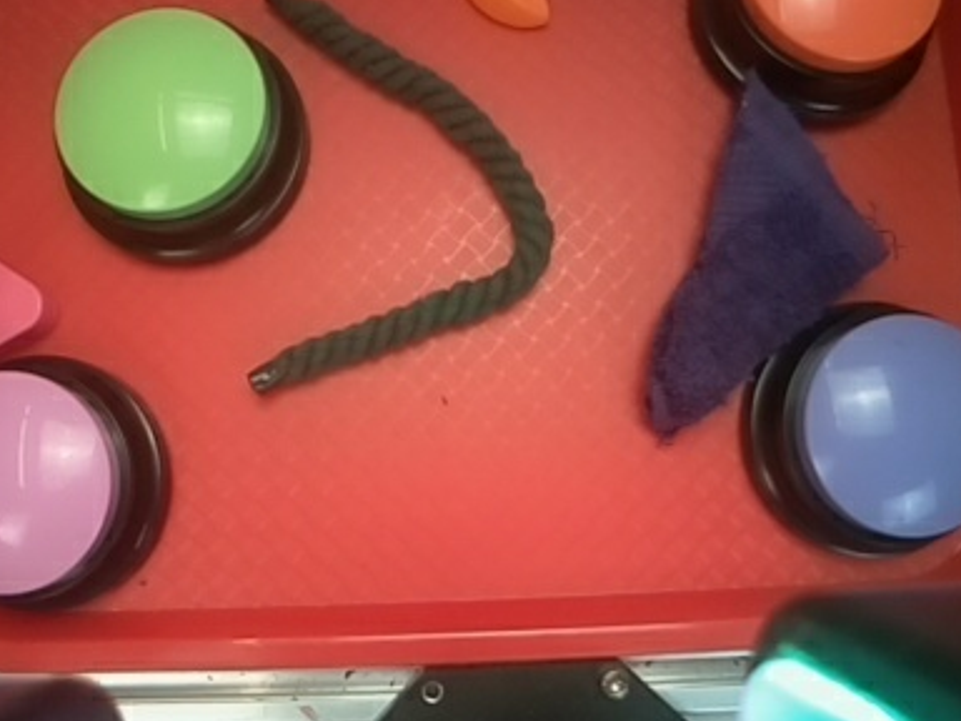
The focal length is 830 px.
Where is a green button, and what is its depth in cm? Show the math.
Pixel: (161, 106)
Endpoints: (86, 189), (239, 37)
Span in the image = √((239 - 86)² + (189 - 37)²) = 216 px
Actual span ≈ 6.9 cm
Distance from the camera = focal length × actual span / span in the image = 830 × 6.9 / 216 = 26.5 cm
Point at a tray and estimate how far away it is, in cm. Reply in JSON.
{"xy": [469, 496], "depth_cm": 28.6}
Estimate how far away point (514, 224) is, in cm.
28.3
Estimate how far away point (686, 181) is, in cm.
29.4
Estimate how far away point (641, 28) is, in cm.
29.9
